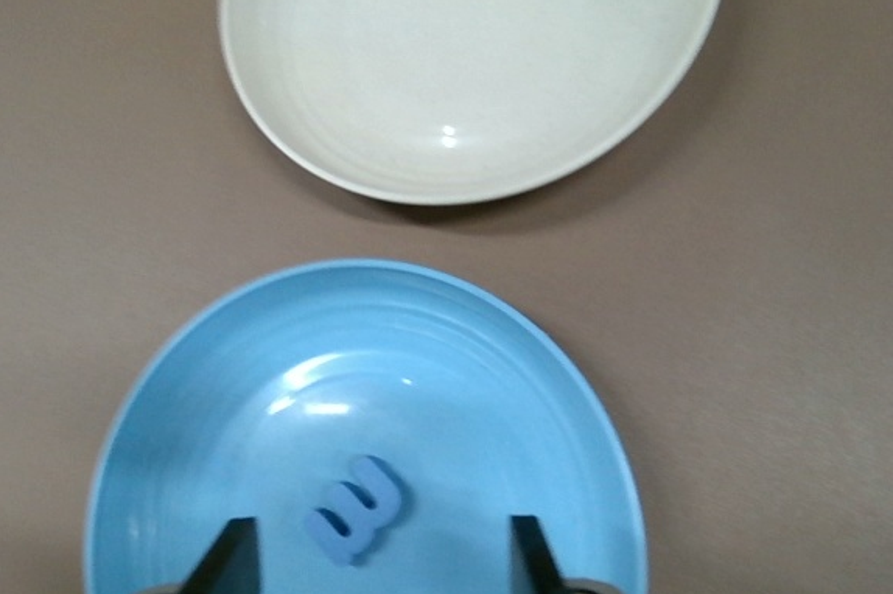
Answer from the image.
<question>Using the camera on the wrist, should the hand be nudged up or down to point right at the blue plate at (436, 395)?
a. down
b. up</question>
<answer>b</answer>
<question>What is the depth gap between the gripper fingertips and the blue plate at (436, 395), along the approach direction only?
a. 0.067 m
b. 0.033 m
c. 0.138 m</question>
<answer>a</answer>
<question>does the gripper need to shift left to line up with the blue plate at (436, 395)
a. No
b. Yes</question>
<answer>a</answer>
